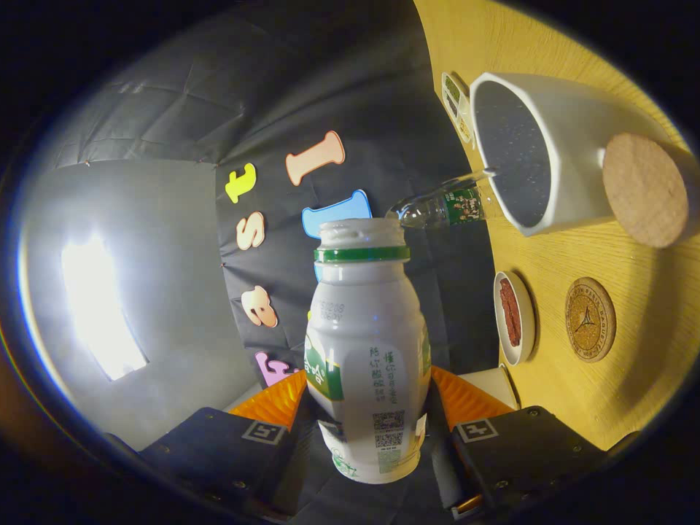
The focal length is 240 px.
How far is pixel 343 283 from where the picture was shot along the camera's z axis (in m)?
0.091

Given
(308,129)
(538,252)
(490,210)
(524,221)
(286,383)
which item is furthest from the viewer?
(308,129)

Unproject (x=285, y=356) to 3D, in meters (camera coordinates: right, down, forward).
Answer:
(-0.341, 0.545, 1.106)

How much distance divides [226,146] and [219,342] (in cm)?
148.0

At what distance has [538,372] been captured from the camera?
0.791 feet

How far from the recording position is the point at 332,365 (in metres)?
0.084

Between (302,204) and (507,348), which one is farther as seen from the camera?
(302,204)

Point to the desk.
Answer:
(638,364)

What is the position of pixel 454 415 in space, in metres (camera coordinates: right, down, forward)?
(0.040, 0.071, 0.070)

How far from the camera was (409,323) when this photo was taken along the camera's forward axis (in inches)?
3.48

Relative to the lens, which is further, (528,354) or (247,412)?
(528,354)

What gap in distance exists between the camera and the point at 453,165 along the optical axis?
0.676m

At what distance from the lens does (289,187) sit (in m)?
1.003

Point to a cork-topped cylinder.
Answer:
(652,191)

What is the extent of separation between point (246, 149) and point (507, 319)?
1.422 m

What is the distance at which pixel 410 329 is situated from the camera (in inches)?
3.43

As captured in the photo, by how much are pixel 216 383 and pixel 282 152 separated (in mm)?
1797

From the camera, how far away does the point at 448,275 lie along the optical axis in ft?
2.339

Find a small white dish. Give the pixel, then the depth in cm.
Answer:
[512, 317], 34.6 cm

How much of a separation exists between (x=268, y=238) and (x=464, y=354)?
0.998 m

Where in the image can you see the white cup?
(536, 153)

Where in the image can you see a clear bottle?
[445, 208]

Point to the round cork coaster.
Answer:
(590, 319)
